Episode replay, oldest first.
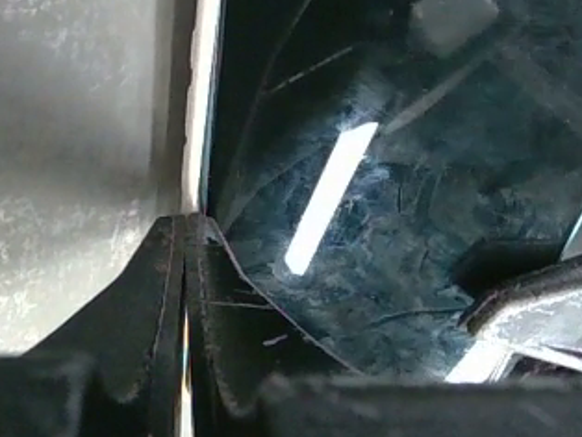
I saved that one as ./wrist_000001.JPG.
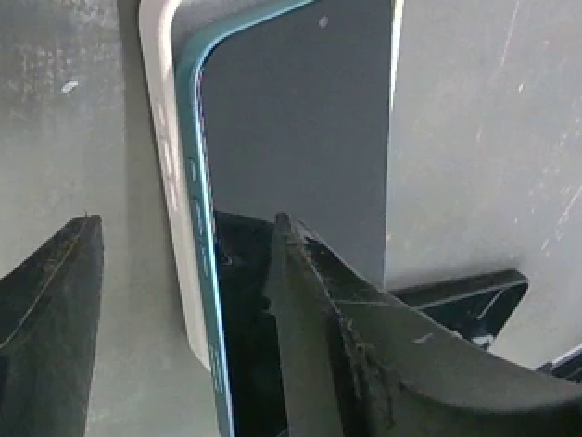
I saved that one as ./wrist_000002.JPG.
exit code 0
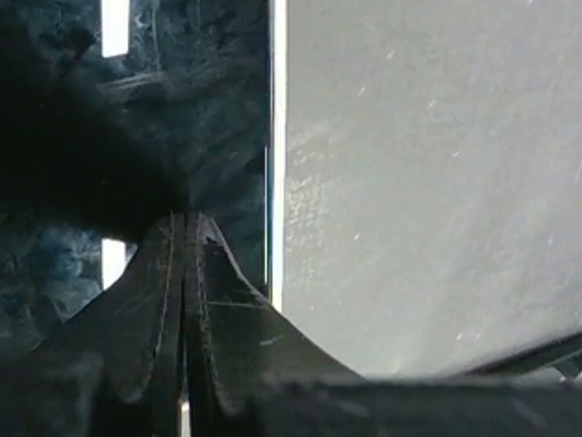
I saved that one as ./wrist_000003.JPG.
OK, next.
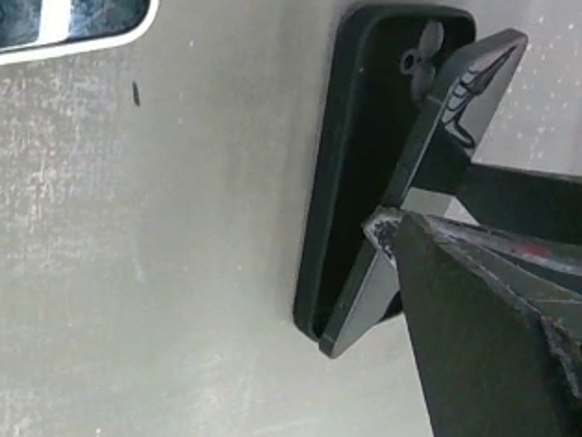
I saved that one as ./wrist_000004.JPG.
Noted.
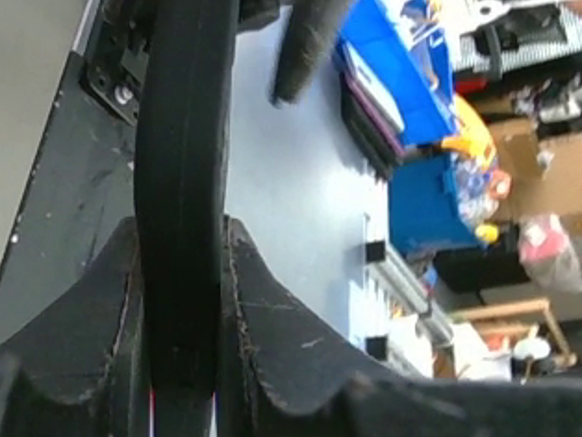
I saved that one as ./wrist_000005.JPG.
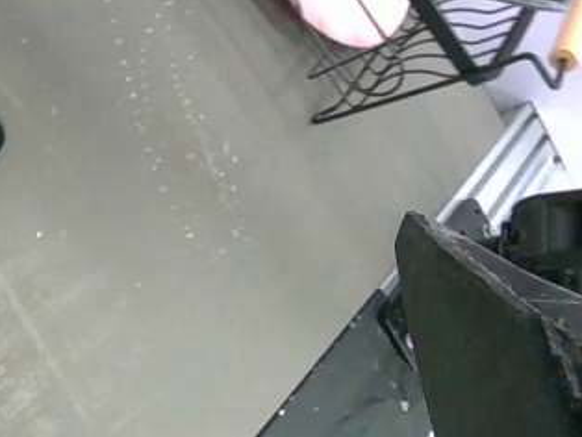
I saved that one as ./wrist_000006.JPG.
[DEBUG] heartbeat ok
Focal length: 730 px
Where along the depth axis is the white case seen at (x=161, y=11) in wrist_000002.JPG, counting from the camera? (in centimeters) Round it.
16 centimeters
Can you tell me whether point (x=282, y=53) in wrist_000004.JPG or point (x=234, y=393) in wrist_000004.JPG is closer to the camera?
point (x=282, y=53) in wrist_000004.JPG
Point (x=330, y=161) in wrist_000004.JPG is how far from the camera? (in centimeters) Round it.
30 centimeters
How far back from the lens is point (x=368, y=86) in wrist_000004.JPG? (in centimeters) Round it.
30 centimeters
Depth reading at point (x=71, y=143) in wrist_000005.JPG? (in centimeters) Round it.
47 centimeters
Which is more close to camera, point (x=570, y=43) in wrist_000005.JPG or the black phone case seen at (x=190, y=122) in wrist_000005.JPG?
the black phone case seen at (x=190, y=122) in wrist_000005.JPG
